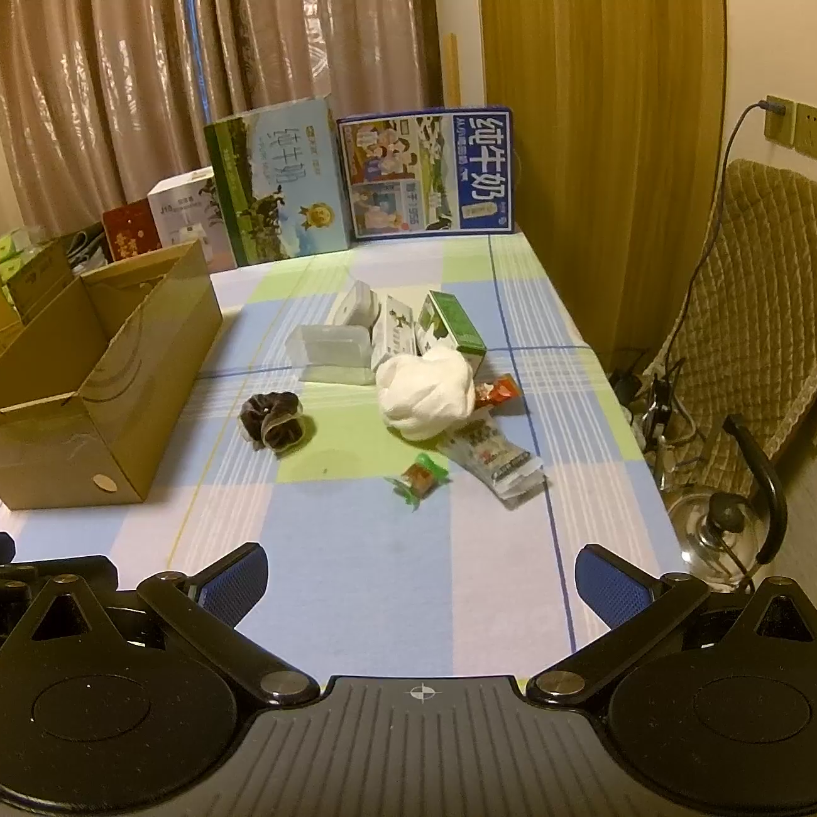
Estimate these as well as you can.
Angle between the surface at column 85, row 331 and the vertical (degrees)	0°
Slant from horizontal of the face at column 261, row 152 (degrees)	88°
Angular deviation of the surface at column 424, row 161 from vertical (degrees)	1°
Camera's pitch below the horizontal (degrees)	40°
